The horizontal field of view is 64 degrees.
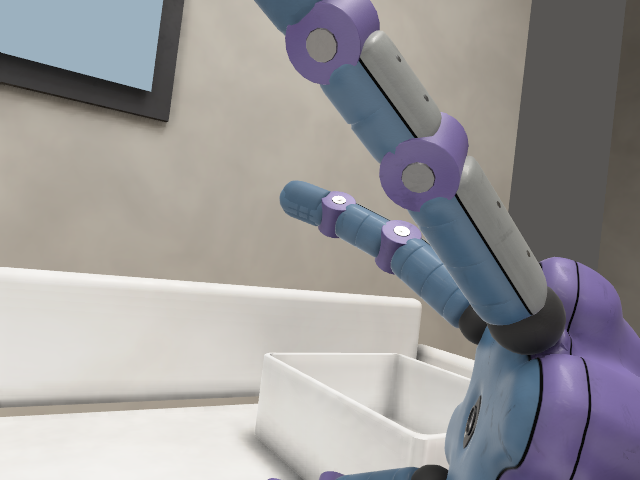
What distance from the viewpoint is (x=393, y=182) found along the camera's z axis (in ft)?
0.456

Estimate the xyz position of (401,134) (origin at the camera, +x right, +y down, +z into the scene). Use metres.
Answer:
(0.021, -0.027, 0.131)

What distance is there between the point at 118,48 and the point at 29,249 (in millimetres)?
725

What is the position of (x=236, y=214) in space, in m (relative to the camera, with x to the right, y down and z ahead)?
(-0.330, -0.101, 2.028)

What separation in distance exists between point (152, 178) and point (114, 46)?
0.454 meters

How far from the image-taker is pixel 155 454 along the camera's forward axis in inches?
25.21

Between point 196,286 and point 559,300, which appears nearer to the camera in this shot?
point 559,300

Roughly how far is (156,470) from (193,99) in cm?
156.9

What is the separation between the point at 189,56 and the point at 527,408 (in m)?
1.987

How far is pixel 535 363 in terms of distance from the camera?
0.149 m

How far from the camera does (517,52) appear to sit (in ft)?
9.323

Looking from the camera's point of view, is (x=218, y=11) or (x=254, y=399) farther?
(x=254, y=399)

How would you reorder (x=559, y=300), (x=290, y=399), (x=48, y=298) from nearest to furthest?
(x=559, y=300), (x=290, y=399), (x=48, y=298)

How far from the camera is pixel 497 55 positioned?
108.66 inches

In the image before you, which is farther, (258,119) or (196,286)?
(258,119)

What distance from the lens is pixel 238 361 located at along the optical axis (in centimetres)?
89.9

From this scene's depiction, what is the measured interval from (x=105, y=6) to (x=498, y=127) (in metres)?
2.007

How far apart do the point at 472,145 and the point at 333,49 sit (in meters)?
2.723

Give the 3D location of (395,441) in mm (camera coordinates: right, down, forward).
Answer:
(71, 190, 485)

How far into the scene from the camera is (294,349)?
956mm

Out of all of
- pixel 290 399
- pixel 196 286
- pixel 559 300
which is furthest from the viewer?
pixel 196 286

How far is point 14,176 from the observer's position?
5.366 ft

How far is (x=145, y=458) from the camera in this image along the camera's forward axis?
626mm
